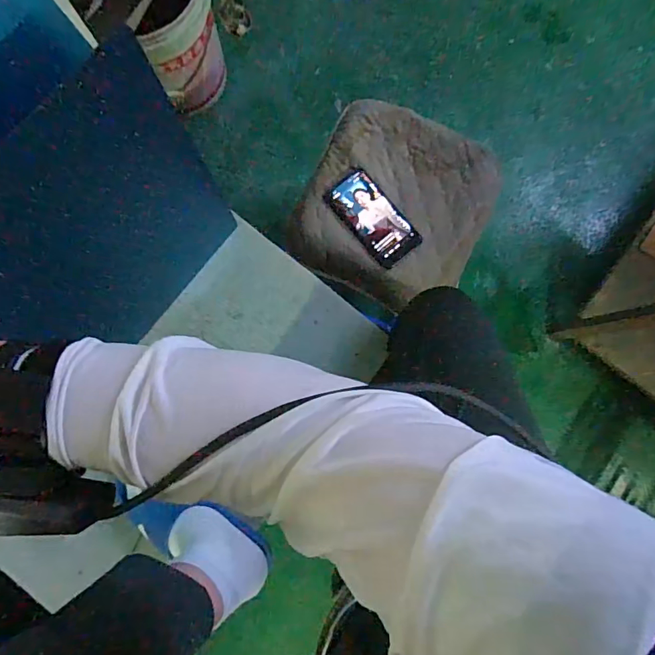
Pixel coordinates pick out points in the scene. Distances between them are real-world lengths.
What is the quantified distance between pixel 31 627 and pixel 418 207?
73.3 centimetres

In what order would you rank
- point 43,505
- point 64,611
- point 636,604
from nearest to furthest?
point 636,604
point 43,505
point 64,611

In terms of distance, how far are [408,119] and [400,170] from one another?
3.71 inches

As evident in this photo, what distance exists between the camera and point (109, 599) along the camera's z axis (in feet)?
1.478

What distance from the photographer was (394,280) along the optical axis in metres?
0.763

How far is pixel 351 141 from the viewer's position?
779 mm

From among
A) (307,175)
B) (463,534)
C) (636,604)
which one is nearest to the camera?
(636,604)

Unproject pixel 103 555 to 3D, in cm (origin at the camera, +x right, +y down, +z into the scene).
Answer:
(-32.0, 32.6, 66.3)

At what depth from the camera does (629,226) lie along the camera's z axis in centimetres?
125.7

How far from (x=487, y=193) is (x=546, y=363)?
24.30 inches

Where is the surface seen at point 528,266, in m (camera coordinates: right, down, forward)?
(0.588, -0.179, 1.354)

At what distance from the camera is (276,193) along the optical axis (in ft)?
2.495

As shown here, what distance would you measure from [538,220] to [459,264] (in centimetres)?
70.1

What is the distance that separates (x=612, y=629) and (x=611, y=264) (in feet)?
4.554

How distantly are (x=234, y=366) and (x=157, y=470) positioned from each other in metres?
0.065

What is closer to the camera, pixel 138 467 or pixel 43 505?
pixel 138 467

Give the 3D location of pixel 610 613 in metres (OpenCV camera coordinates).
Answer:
(0.076, 0.077, 0.125)

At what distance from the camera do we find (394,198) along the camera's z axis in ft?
2.580

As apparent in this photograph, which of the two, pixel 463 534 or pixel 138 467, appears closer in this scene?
pixel 463 534

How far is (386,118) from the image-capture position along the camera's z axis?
79.5cm

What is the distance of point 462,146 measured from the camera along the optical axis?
0.803 metres

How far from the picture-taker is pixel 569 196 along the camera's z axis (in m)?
1.303

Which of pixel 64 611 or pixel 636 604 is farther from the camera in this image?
pixel 64 611
